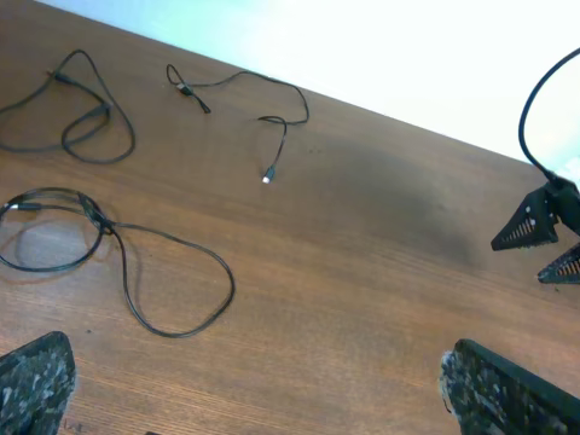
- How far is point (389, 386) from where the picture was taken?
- Depth: 17.1 in.
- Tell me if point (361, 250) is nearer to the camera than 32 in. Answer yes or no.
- yes
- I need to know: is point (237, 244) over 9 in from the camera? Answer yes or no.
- yes
